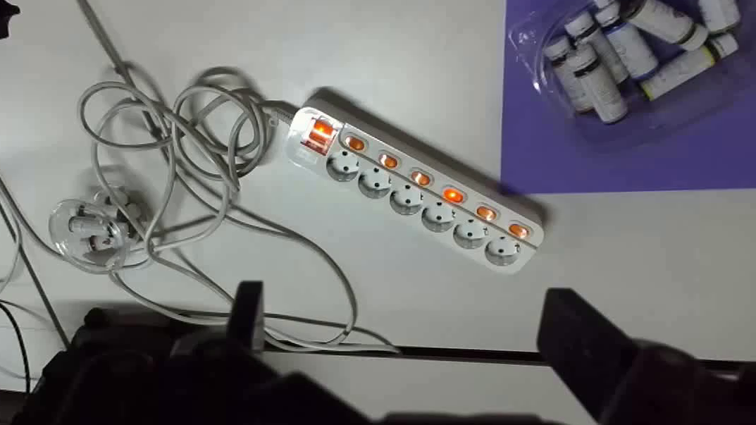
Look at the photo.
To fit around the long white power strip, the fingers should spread 8.7 cm.
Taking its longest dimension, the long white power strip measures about 31.5 cm.
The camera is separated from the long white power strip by 59.4 cm.
